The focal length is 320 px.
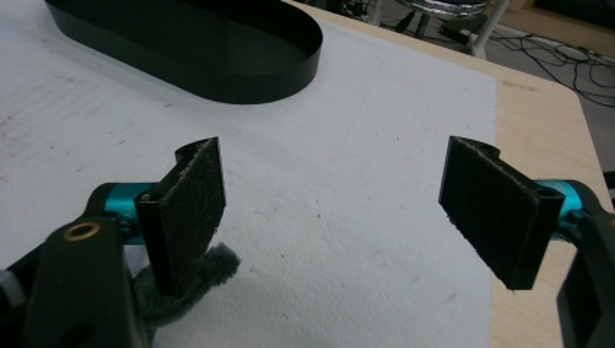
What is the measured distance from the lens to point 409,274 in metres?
0.189

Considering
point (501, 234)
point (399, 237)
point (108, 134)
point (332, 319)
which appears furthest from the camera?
point (108, 134)

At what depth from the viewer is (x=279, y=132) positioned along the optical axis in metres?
0.256

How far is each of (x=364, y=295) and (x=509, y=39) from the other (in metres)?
2.582

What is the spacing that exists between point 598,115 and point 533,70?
0.447 metres

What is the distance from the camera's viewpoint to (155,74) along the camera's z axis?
28.0 cm

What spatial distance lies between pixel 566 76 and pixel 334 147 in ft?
7.404

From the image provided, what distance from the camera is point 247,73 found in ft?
1.000

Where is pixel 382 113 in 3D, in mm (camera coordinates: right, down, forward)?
(69, -55, 289)

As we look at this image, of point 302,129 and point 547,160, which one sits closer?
point 302,129

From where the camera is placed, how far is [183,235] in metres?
0.080

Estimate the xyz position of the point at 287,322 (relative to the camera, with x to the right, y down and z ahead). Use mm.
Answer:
(-10, 77, 163)

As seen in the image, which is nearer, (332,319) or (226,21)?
(332,319)

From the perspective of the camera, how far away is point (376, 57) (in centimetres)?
35.5

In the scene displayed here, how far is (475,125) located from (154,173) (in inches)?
10.92

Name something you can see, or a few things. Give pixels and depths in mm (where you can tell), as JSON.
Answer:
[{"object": "plush", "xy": [211, 267]}, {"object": "tray", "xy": [218, 80], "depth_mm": 256}]

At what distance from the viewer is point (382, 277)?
0.607 ft

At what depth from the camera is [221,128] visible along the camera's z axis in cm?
25.1
